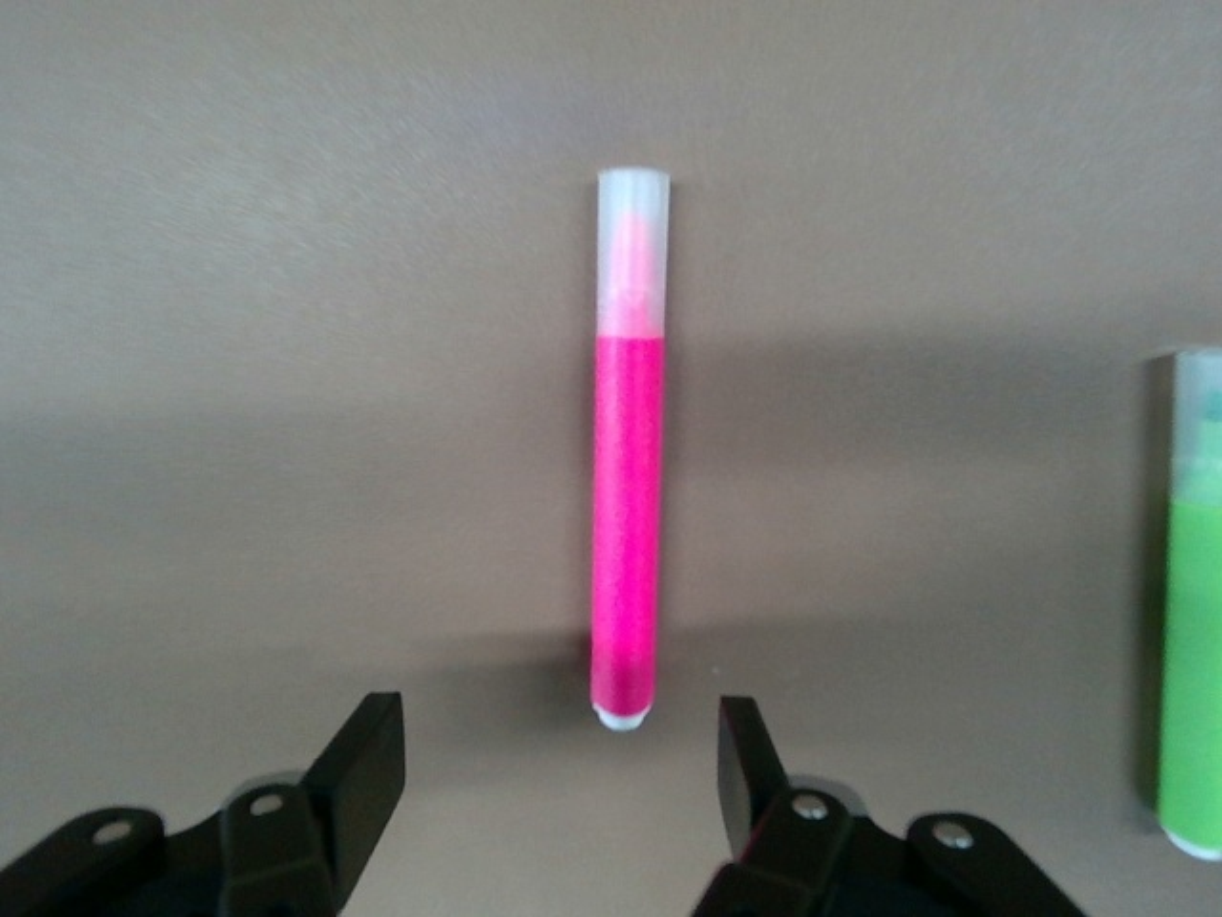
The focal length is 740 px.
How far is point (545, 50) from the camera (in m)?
0.16
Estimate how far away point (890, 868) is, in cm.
10.4
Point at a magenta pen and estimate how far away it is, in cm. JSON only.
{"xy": [629, 444], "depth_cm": 16.9}
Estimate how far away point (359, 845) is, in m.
0.13
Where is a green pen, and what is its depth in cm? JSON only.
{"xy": [1194, 602], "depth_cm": 17.7}
